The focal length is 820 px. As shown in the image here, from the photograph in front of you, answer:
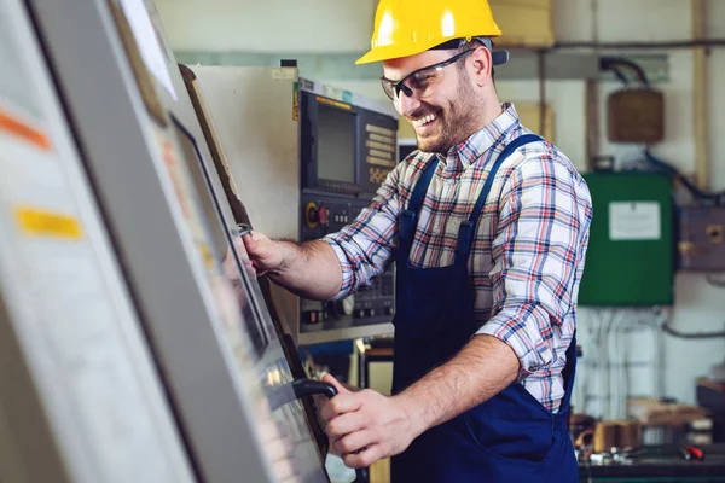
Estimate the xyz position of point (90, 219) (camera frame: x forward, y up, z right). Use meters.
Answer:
(0.42, 0.01, -0.14)

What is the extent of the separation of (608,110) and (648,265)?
1.04 m

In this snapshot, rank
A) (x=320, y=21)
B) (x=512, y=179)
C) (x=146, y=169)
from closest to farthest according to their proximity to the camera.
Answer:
1. (x=146, y=169)
2. (x=512, y=179)
3. (x=320, y=21)

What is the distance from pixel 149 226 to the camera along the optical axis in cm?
44

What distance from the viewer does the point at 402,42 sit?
5.63 feet

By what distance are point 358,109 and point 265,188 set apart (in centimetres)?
47

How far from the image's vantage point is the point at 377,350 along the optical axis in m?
3.07

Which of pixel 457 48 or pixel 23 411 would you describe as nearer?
pixel 23 411

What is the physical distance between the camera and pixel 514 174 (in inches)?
59.4

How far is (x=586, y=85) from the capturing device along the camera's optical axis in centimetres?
530

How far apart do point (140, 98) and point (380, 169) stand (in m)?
1.97

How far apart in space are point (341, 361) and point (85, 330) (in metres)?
3.01

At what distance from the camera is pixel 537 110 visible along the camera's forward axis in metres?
5.22

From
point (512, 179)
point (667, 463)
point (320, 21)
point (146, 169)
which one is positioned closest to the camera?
point (146, 169)

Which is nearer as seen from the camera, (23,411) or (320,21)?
(23,411)

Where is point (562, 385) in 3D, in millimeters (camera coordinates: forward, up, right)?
(1615, -284, 393)

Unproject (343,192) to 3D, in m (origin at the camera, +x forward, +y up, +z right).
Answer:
(2.23, 0.13, -0.05)

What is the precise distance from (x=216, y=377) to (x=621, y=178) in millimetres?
4884

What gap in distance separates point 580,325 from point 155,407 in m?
5.09

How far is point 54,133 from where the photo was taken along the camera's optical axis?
41 cm

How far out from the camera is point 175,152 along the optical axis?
605 millimetres

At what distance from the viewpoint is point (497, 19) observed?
4.98 meters

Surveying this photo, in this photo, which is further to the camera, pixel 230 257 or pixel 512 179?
pixel 512 179
